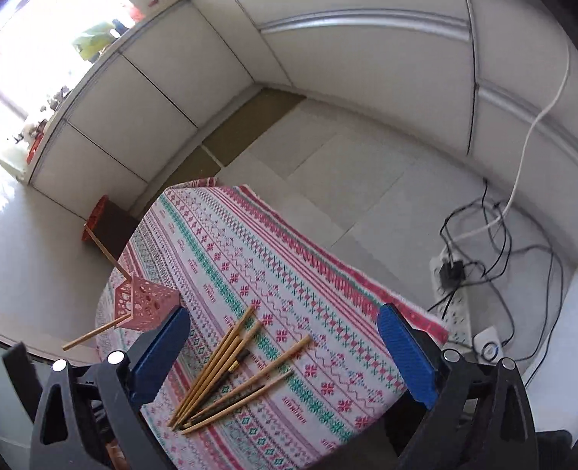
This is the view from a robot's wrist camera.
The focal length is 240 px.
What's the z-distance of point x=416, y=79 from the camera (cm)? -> 36.1 centimetres
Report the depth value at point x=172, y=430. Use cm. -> 25.3 centimetres
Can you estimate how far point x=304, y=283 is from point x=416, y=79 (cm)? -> 47.2 centimetres
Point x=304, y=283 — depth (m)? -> 0.276 metres
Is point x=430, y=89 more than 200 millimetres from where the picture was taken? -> yes
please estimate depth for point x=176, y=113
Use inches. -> 37.8 inches
